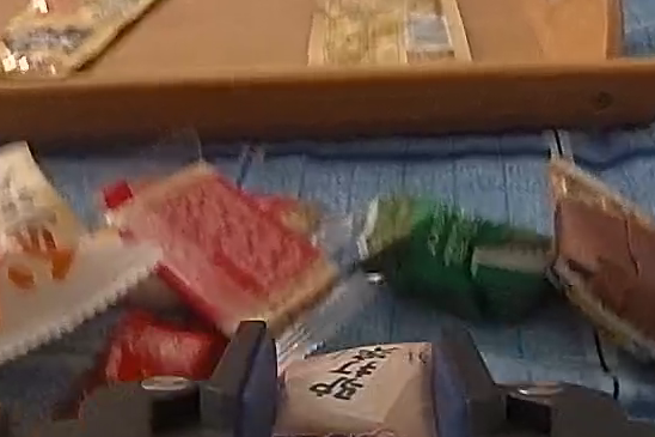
### If you trim the photo inward from its left edge, which gets cut off first, the brown packet at [626, 271] or the green wrapper?
the green wrapper

### Printed on a clear overhead transparency and flipped over, which side of the green wrapper would the brown packet at [626, 271] show up on, left or right?
left

